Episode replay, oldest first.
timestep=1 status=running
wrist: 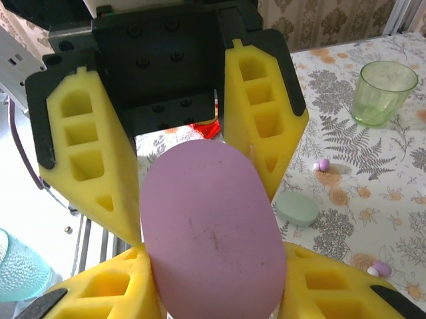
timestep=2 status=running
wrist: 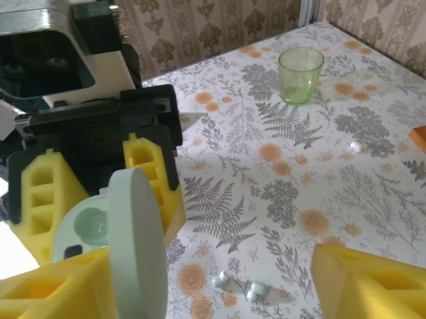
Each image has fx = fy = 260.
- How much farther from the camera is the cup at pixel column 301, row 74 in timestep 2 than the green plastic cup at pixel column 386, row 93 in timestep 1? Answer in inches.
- 2.9 inches
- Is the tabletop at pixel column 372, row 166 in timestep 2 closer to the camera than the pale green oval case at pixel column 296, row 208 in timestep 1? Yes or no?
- no
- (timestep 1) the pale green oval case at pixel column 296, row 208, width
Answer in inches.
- 2.1 inches
